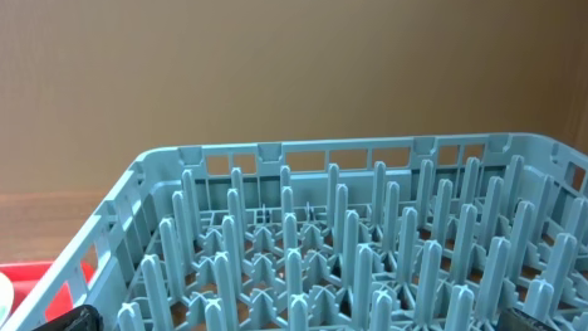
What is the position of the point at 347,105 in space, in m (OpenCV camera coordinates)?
(0.078, -0.087, 0.596)

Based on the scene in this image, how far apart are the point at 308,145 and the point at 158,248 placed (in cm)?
20.1

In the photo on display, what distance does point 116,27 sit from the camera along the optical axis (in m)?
0.53

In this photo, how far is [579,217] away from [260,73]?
1.353ft

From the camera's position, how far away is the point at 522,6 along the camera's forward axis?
0.56 meters

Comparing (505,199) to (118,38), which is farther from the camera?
(118,38)

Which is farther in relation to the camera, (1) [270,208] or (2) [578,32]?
(2) [578,32]

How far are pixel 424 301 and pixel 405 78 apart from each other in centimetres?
36.1

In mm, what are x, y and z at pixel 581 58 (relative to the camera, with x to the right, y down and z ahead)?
(419, -156, 590)

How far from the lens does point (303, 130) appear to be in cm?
60.6

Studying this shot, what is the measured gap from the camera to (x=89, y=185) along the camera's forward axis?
0.61 m

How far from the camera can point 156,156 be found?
0.47 metres

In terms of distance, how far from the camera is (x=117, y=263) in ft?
1.15

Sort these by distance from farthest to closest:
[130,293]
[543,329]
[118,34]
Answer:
[118,34] > [130,293] > [543,329]

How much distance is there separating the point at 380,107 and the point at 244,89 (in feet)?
0.65

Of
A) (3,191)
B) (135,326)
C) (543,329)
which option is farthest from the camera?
(3,191)

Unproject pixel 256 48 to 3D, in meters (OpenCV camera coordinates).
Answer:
(-0.050, -0.158, 0.557)

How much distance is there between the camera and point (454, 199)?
0.47 m

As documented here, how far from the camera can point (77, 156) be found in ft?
1.95

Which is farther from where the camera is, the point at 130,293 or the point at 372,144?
the point at 372,144

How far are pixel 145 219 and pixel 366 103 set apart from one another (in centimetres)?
34.4

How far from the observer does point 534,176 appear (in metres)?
0.46

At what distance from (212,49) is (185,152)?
0.16 meters
